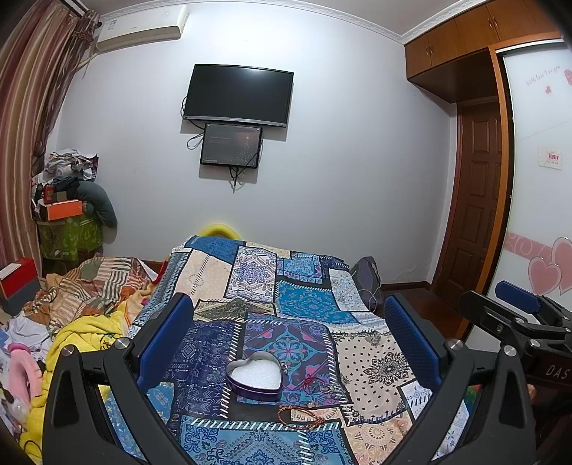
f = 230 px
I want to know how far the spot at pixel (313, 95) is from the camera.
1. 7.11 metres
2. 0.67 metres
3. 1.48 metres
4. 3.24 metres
3. 1.48 metres

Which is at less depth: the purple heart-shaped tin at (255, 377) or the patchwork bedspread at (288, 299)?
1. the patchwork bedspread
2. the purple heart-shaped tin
2. the purple heart-shaped tin

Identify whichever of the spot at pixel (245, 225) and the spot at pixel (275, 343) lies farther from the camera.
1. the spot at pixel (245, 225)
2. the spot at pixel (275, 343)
1. the spot at pixel (245, 225)

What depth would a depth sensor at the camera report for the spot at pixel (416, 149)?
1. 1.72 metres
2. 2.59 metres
1. 1.72 metres

